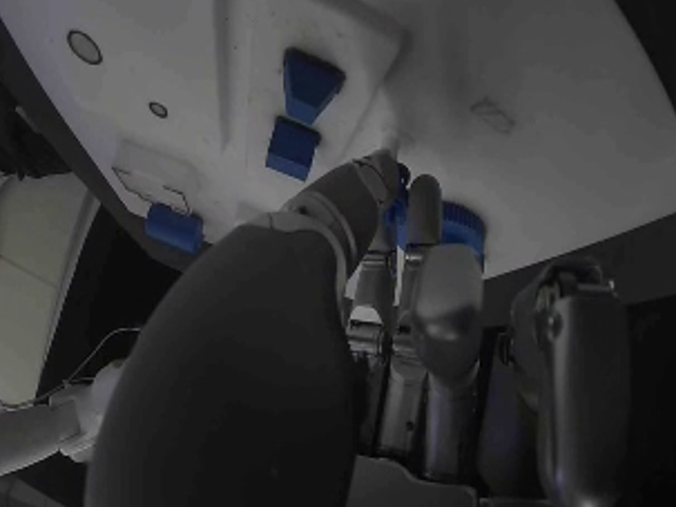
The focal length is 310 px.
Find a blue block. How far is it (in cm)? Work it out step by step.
Position in the image: (311, 83)
Edge pixels: (292, 118), (319, 59)
Size in pixels = sqrt((319 - 292)^2 + (118 - 59)^2) = 65 px
Physical size ≈ 2.2 cm
Depth = focal length * physical size / size in pixels = 310 * 2.2 / 65 = 10.5 cm
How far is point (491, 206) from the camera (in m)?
0.161
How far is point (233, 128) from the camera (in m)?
0.171
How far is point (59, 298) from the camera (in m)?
1.439
